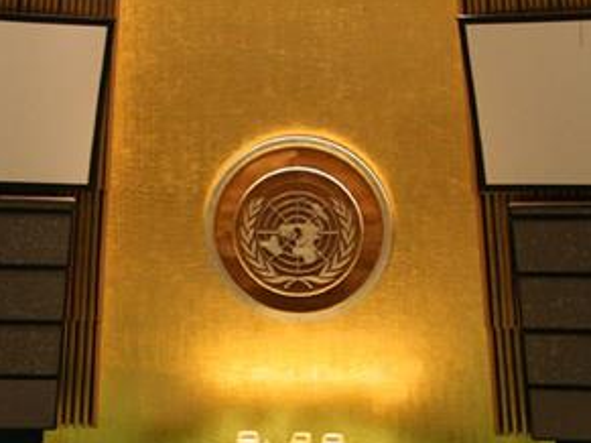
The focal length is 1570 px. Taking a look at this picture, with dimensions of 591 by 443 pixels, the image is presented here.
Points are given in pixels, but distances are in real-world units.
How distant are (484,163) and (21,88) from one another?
592cm

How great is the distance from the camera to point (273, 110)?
957 inches

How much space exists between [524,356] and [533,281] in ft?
3.38

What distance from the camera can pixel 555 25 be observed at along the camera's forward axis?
19.1m

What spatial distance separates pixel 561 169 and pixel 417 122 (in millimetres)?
5077

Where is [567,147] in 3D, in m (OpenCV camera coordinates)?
(3.33, -0.90, 19.27)

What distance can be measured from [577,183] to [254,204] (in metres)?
6.51

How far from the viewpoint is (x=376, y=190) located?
24.2m

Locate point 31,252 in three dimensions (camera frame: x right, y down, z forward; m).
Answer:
(-3.44, 0.41, 20.45)

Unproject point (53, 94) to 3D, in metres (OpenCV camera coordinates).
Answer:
(-3.08, -1.61, 20.07)

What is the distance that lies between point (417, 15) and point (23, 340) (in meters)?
8.03

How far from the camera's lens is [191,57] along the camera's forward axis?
24278 millimetres

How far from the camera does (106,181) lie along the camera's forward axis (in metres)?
20.9

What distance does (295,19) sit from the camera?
2425cm

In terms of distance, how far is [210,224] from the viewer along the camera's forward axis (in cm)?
2436

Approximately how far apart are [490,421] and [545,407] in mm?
3934

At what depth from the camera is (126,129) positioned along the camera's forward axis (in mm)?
24379

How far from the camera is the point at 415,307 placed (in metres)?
24.3
